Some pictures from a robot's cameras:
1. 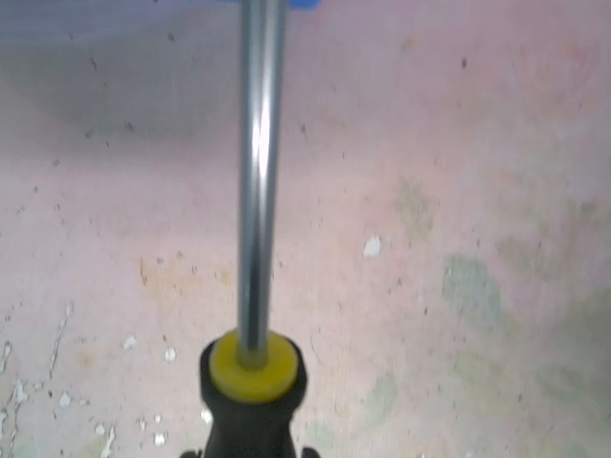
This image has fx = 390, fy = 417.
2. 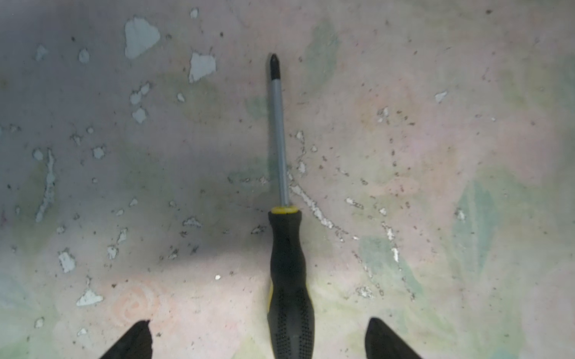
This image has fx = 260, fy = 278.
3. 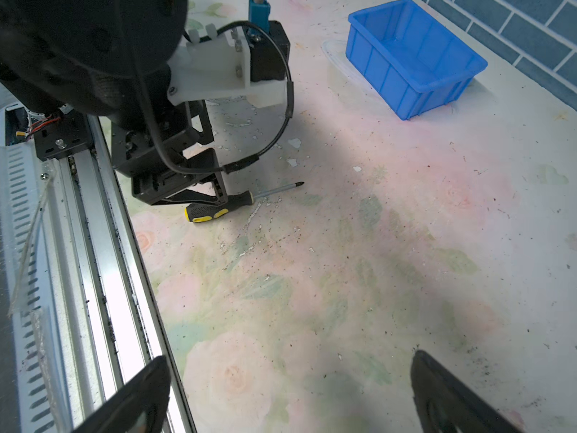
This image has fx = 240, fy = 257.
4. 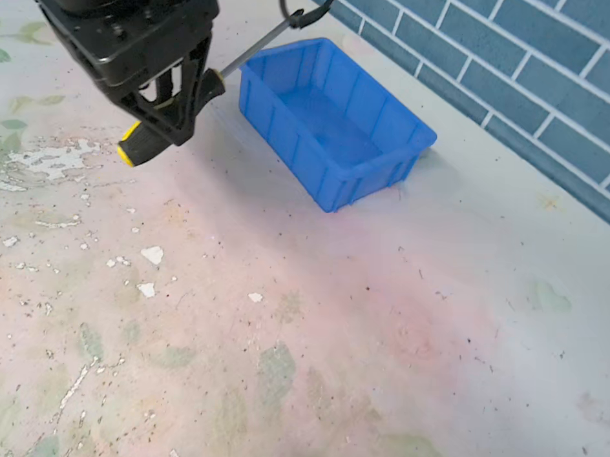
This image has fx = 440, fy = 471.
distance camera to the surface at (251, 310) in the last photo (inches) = 14.7
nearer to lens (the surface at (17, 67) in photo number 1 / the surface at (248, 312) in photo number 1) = surface at (248, 312) in photo number 1
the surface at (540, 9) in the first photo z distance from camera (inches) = 9.3
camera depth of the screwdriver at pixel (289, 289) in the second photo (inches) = 5.1
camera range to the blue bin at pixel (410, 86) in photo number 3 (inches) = 13.9
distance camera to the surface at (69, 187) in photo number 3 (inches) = 12.9
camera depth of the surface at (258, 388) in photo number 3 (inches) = 9.2
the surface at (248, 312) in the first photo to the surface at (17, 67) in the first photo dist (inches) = 7.9
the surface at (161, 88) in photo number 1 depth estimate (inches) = 7.7
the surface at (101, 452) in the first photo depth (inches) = 8.3
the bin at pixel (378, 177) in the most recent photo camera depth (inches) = 18.3
